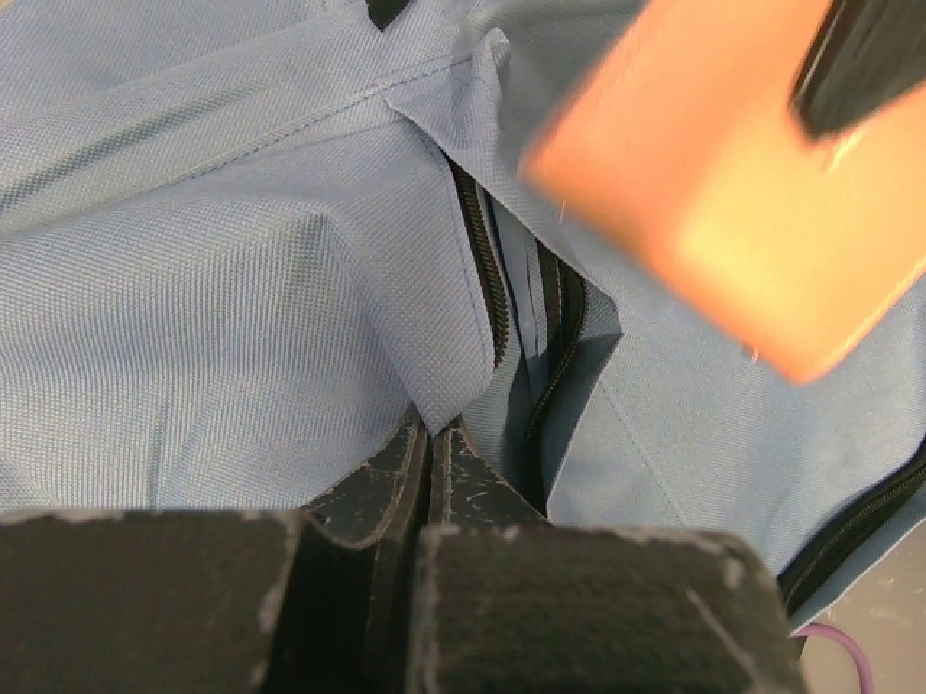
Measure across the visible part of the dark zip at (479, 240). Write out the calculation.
Actual size: about 5.3 cm
Edges: (463, 170), (505, 349)
Size in pixels = sqrt((505 - 463)^2 + (349 - 170)^2) = 184 px
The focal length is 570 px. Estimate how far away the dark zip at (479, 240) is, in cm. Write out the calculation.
Distance = focal length * actual size / size in pixels = 570 * 5.3 / 184 = 16.4 cm
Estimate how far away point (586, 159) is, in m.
0.132
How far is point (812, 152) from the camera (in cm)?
13.3
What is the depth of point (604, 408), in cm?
20.3
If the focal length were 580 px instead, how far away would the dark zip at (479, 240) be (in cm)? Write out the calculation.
Distance = focal length * actual size / size in pixels = 580 * 5.3 / 184 = 16.7 cm
